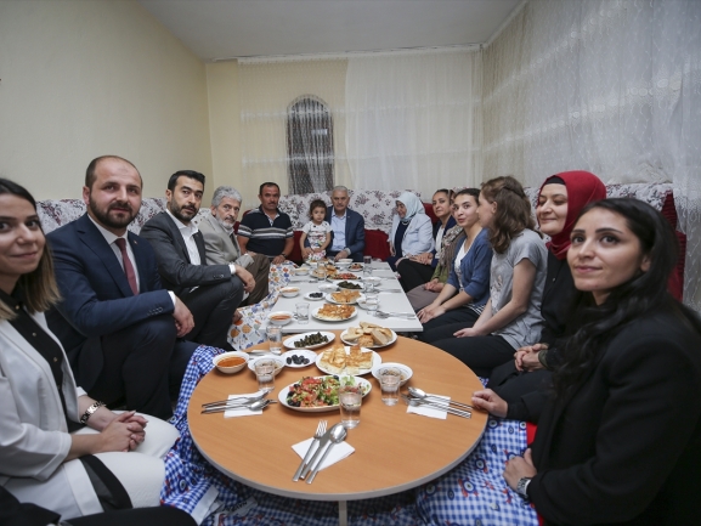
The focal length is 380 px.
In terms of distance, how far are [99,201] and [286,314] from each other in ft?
3.62

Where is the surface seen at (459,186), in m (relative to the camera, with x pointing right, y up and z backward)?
(1.61, 1.13, -5.64)

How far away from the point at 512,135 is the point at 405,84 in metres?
1.84

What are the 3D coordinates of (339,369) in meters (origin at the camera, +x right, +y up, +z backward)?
(-0.04, -0.41, -1.42)

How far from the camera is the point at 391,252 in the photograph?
5.19m

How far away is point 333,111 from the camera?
5564 millimetres

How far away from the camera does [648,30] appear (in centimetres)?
237

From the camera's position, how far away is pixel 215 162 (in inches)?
226

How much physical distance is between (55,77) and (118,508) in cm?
302

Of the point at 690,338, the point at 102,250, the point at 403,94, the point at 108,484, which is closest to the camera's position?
the point at 690,338

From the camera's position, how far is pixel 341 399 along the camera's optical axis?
1122 mm

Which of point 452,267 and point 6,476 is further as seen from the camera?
point 452,267

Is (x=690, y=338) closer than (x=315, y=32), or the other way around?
(x=690, y=338)

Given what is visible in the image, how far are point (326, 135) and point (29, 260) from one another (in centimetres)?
496

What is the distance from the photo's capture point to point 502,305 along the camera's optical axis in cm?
212

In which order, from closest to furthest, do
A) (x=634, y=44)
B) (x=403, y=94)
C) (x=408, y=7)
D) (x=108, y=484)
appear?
(x=108, y=484) < (x=634, y=44) < (x=408, y=7) < (x=403, y=94)

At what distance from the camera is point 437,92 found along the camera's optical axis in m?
5.45

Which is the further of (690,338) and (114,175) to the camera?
(114,175)

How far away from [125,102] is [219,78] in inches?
94.5

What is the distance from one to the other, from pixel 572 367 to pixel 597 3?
309 cm

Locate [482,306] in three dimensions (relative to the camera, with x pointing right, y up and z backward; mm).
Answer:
(882, -293, -2557)

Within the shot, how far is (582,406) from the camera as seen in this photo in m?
0.94

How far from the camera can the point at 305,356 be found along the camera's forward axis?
1.55 m
